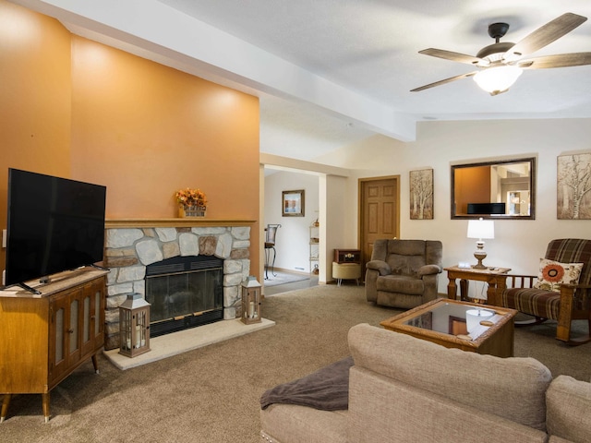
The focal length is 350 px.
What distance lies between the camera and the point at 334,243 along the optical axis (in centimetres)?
691

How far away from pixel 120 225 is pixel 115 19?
1712 mm

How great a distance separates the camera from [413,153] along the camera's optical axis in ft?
20.1

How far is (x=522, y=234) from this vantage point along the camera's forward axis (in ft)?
16.3

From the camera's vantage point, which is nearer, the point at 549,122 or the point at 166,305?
the point at 166,305

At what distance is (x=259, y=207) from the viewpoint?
495 cm

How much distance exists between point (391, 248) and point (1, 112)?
16.1 feet

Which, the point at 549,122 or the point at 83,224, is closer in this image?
the point at 83,224

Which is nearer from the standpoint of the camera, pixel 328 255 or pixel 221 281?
pixel 221 281

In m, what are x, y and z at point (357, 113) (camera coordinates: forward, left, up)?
(4.39, -0.77, 1.35)

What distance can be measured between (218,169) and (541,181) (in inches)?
170

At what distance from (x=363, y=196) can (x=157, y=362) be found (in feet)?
16.3

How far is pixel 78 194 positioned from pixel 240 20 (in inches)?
71.5

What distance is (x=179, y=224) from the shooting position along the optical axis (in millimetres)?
3693

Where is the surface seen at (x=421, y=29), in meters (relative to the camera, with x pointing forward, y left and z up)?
(2.76, -0.98, 1.49)

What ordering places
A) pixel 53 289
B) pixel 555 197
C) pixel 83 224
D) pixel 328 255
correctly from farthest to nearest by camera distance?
1. pixel 328 255
2. pixel 555 197
3. pixel 83 224
4. pixel 53 289

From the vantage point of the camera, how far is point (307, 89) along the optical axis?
3711mm

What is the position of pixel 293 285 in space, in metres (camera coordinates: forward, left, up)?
(6.68, 0.04, -1.21)

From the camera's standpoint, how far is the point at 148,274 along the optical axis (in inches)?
140

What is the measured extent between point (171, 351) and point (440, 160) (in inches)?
191

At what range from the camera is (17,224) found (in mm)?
2072

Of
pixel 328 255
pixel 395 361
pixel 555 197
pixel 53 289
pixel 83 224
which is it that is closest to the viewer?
pixel 395 361

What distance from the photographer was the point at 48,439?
1993 millimetres
